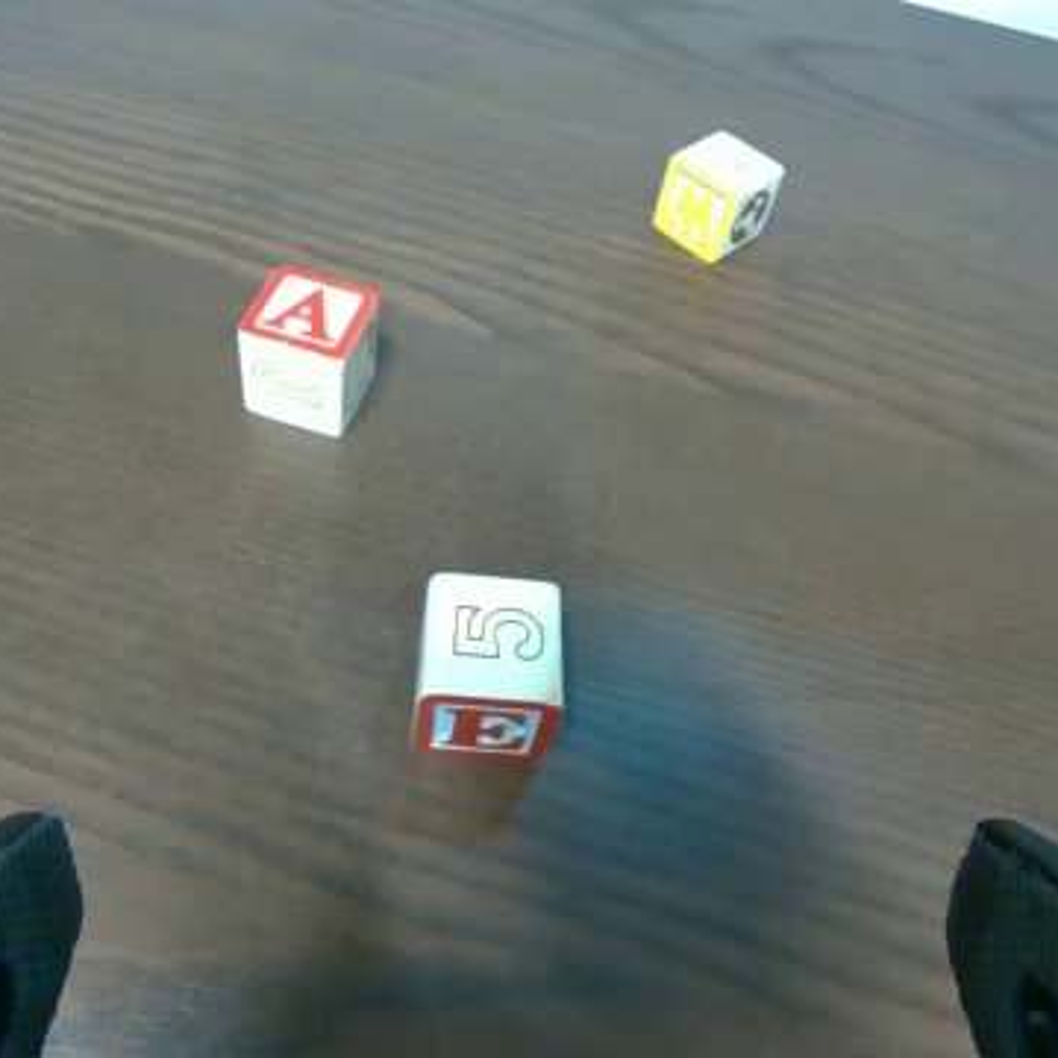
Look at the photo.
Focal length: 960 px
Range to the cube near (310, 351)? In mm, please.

248 mm

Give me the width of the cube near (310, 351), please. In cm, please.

4 cm

